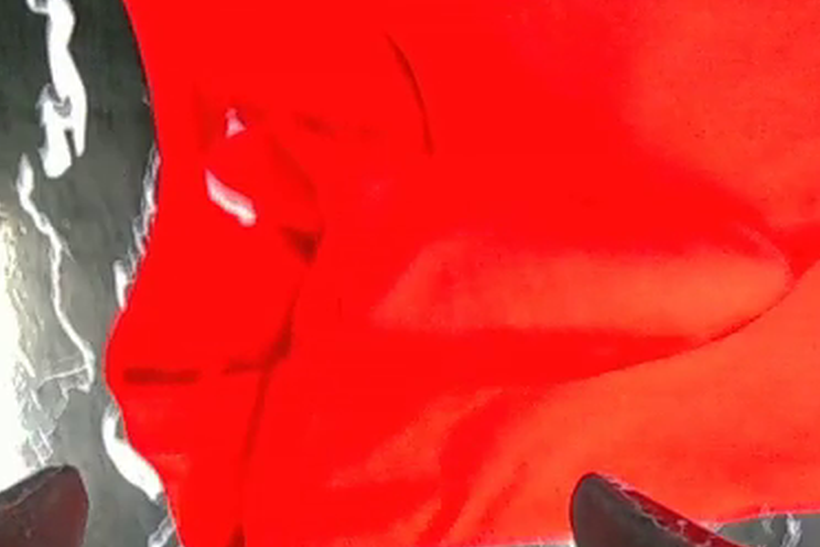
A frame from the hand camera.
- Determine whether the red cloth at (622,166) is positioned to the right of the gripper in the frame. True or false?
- true
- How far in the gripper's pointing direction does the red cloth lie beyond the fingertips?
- 0.175 meters
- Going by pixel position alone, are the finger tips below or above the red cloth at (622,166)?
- below
